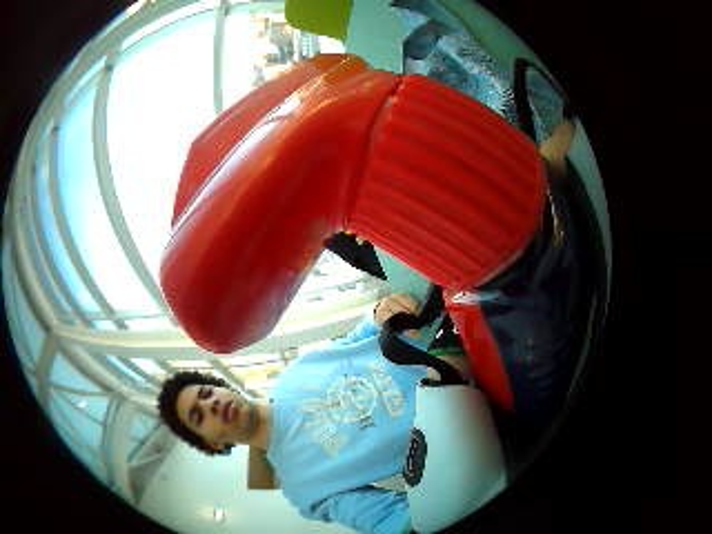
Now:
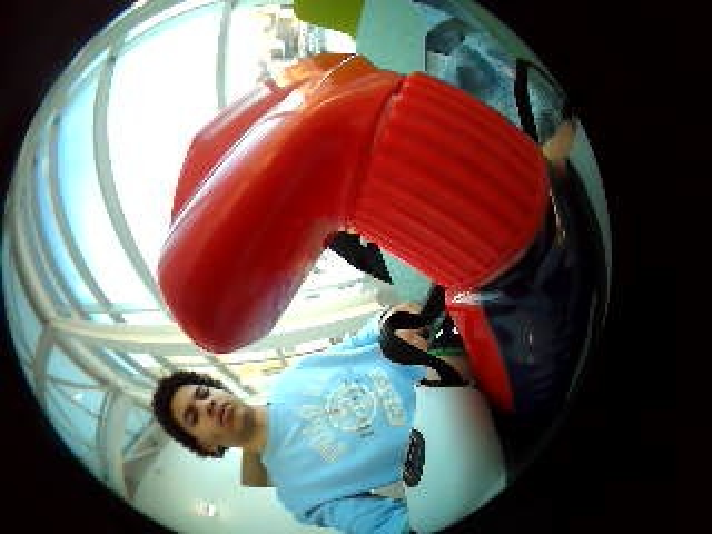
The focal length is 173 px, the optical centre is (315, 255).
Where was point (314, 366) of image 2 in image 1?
[315, 361]
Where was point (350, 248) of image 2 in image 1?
[348, 248]
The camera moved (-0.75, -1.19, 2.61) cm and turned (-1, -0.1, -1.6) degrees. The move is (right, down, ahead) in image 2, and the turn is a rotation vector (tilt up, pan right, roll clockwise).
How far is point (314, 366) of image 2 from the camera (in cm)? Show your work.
Match in image 1: (315, 361)
Lens distortion: too large to triangulate
Depth ≈ 45.2 cm
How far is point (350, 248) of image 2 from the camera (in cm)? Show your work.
Match in image 1: (348, 248)
Lens distortion: small
With the camera's turn undone = (348, 248) rotated by (1, 0.1, 1.6) degrees = (349, 246)
Disparity in y = 246 − 248 = -2 px, too small to triangulate
Depth ≈ 74.5 cm
